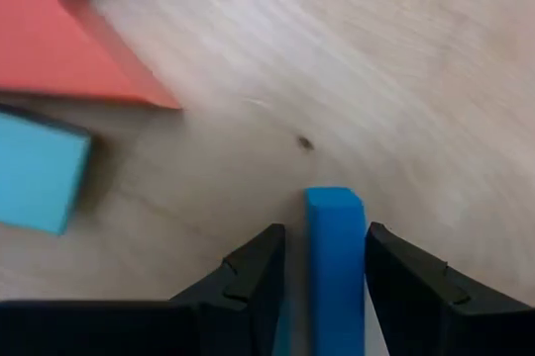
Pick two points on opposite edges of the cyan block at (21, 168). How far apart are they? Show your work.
Real span ≈ 3.0 cm
Edge pixels: (5, 222), (36, 120)
Span in pixels = √((36 - 5)² + (222 - 120)²) = 107 px
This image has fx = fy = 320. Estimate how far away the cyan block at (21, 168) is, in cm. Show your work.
Depth = focal length × real span / span in pixels = 320 × 3.0 / 107 = 9.0 cm
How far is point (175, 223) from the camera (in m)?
0.110
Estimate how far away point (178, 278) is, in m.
0.113
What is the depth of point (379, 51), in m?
0.106
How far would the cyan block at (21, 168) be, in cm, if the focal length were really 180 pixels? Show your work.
Depth = focal length × real span / span in pixels = 180 × 3.0 / 107 = 5.0 cm
